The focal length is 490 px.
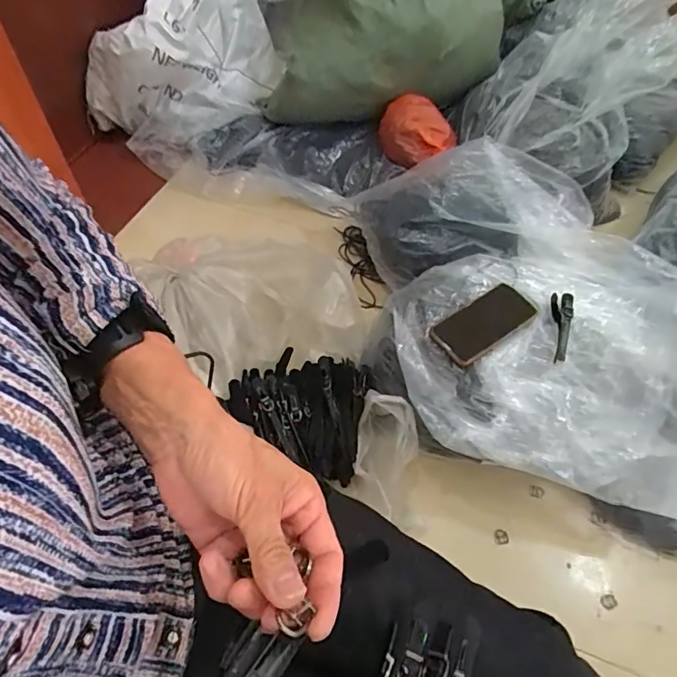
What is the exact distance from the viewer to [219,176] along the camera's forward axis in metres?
1.12

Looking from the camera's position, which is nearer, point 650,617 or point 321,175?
point 650,617

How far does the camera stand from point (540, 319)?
0.78 meters

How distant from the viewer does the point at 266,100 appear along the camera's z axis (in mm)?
1199

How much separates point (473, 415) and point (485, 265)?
0.896 ft

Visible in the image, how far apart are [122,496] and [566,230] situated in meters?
0.85

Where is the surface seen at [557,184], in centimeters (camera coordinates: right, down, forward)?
(43.3, -30.6, 98.8)

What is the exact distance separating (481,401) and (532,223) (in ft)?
1.36

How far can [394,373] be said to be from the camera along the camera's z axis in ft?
2.50

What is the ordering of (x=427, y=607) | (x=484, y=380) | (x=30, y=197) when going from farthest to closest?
(x=484, y=380) > (x=427, y=607) > (x=30, y=197)

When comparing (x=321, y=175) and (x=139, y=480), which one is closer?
(x=139, y=480)

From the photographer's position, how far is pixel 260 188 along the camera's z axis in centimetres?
111.1

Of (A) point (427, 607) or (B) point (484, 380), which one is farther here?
(B) point (484, 380)

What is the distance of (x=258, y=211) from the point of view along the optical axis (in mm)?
1102

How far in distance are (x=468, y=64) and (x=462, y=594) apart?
3.581 feet

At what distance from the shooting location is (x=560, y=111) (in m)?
1.15

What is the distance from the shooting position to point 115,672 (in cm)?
25.5

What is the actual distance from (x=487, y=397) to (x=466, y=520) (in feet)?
0.72

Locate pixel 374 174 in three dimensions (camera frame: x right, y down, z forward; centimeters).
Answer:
(7.8, -35.6, 107.6)

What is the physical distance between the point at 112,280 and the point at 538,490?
735 mm

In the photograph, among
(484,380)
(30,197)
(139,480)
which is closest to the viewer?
(30,197)

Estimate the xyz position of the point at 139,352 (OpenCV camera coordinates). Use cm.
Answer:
(-11.7, 0.8, 28.6)

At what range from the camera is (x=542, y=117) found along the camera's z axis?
1125 millimetres
